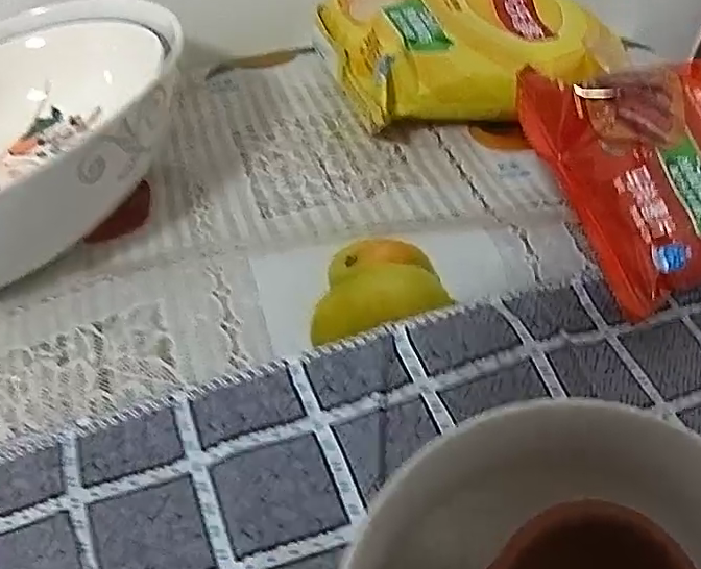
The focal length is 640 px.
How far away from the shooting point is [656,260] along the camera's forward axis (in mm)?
224

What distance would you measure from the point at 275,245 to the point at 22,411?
4.65 inches

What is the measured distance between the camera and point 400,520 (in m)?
0.131

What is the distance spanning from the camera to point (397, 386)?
0.706ft

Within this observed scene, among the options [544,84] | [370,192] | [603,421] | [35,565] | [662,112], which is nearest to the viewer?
[603,421]

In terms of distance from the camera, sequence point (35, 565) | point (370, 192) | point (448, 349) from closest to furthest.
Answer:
point (35, 565) → point (448, 349) → point (370, 192)

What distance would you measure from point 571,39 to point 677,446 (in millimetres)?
266

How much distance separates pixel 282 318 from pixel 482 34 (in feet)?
0.616

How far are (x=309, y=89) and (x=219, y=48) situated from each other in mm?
76

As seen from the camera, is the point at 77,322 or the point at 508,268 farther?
the point at 508,268

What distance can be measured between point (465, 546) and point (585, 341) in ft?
0.389

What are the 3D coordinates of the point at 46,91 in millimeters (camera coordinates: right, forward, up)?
(-171, 322, 118)

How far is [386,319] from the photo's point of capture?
235mm

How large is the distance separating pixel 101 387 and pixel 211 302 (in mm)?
51

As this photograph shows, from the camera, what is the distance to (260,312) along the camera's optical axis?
236 millimetres

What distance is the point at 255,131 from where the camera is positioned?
0.328 m

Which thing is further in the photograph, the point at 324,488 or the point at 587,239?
the point at 587,239

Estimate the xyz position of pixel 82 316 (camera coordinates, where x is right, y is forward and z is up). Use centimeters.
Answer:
(-10.4, 23.5, -0.7)

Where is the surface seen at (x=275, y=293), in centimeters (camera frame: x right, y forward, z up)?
(-2.8, 24.2, -0.3)

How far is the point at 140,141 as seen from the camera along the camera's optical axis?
0.778 ft

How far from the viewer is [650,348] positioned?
0.767ft

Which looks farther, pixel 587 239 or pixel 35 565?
pixel 587 239

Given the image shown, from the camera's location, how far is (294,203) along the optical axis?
28.7 centimetres
